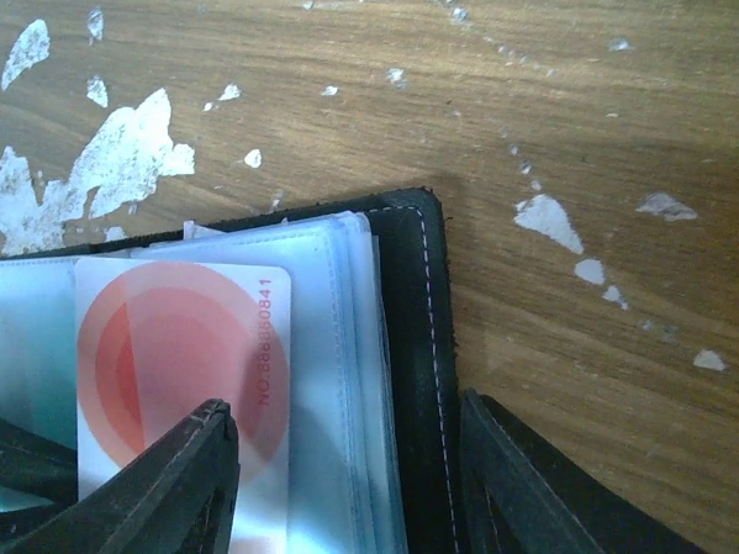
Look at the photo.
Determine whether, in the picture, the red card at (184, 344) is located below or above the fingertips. above
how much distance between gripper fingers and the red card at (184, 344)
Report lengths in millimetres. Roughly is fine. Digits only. 41
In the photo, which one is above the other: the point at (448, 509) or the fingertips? the fingertips
